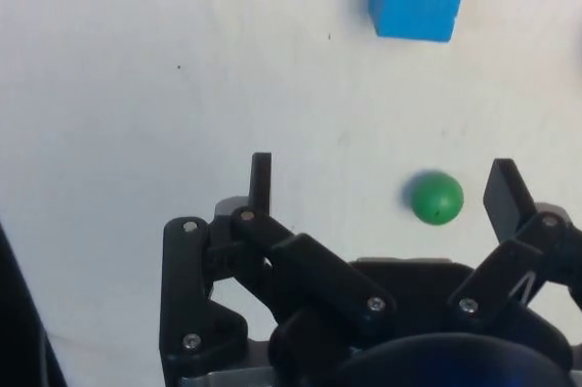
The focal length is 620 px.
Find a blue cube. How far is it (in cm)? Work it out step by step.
Location: (409, 19)
Edge pixels: (373, 20), (454, 20)
Size in the image = 454 - 373 = 81 px
Physical size ~ 5.1 cm
Distance = focal length * physical size / size in the image = 620 * 5.1 / 81 = 39.0 cm
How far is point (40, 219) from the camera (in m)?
0.557
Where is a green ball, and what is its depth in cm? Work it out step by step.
Location: (437, 200)
Edge pixels: (437, 171), (437, 224)
Size in the image = 224 - 171 = 53 px
Physical size ~ 4.4 cm
Distance = focal length * physical size / size in the image = 620 * 4.4 / 53 = 51.5 cm
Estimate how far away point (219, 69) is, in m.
0.468
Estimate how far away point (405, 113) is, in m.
0.495
